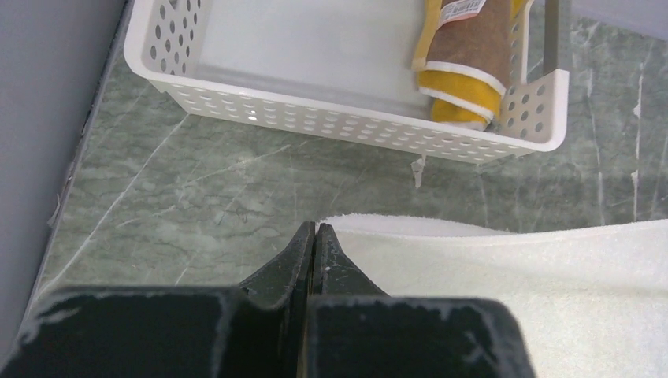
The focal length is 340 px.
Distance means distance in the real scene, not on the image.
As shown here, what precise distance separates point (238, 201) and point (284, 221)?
0.137 ft

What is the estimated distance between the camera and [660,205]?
0.337m

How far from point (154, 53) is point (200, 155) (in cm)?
8.6

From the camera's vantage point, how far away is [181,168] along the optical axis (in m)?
0.280

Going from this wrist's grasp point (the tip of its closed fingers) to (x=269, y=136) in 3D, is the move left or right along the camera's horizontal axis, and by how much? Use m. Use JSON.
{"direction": "left", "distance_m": 0.049}

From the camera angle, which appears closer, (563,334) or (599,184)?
(563,334)

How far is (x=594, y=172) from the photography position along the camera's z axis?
1.089 feet

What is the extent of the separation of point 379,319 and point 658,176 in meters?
0.450

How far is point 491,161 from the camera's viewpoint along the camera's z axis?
0.294 metres

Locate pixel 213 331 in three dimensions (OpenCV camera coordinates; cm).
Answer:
(-1.1, 1.3, 3.2)

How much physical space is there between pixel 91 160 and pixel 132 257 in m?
0.086

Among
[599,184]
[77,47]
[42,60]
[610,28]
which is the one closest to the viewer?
[42,60]

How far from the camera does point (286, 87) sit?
11.74 inches

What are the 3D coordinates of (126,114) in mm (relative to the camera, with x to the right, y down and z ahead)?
(-172, -64, 281)

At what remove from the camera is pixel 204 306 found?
0.033 meters

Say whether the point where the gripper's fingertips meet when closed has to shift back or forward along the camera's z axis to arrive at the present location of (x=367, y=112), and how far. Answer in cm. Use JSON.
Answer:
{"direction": "forward", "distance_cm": 7.0}

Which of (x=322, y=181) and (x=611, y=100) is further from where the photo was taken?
(x=611, y=100)

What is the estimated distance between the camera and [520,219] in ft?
1.029

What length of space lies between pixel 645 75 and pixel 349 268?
446mm

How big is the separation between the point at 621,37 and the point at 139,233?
0.514 m

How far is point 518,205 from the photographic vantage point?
31.6 centimetres

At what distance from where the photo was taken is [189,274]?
269mm

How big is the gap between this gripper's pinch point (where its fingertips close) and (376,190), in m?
0.158

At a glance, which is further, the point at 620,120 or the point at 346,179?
the point at 620,120

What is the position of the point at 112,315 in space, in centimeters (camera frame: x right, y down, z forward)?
(-2.1, 1.2, 3.3)

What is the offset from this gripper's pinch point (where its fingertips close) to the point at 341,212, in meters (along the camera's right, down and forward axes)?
(0.013, 0.001, 0.143)

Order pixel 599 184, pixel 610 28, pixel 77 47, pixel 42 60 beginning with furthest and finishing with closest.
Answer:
1. pixel 610 28
2. pixel 599 184
3. pixel 77 47
4. pixel 42 60
